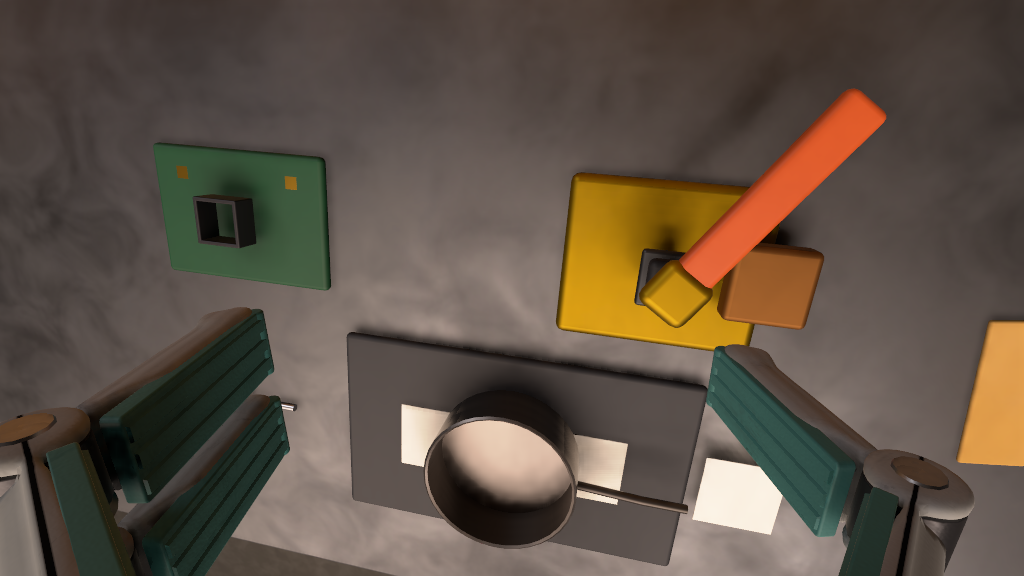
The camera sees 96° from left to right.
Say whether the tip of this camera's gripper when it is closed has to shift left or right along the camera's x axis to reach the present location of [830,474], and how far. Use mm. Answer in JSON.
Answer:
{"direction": "right", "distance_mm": 63}

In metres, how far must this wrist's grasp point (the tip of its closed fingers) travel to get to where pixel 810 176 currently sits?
0.183

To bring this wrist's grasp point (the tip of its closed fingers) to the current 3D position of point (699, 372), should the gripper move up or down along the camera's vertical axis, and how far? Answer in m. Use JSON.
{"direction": "down", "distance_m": 0.034}

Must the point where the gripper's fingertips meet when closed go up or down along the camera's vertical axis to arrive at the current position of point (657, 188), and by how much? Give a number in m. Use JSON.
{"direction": "up", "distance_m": 0.087}

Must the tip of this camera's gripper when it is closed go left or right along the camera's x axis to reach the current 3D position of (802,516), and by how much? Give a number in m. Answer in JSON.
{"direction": "right", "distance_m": 0.063}

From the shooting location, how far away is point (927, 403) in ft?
0.992

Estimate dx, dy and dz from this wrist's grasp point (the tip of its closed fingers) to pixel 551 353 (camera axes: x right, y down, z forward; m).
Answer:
(0.033, 0.023, 0.212)

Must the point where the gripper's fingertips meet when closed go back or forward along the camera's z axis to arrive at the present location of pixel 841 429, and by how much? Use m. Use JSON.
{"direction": "back", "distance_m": 0.037}

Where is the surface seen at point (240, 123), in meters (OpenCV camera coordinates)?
(-0.196, -0.119, 0.336)

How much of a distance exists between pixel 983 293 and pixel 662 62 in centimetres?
23.7

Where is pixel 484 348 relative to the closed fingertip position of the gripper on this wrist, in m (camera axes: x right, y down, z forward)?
(-0.017, 0.021, 0.221)

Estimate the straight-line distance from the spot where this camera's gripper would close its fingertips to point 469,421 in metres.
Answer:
0.197

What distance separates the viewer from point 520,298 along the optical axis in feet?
1.096

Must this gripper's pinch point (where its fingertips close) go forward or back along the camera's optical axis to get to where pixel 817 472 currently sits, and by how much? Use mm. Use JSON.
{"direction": "back", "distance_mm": 41}

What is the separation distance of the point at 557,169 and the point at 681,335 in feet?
0.453

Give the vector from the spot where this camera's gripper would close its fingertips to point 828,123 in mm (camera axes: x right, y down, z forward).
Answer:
(146, -99, 78)

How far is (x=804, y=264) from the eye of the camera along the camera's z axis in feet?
0.867

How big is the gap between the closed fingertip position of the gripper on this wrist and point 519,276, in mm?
202

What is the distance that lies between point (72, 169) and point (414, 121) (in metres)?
0.295

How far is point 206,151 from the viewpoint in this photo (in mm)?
341
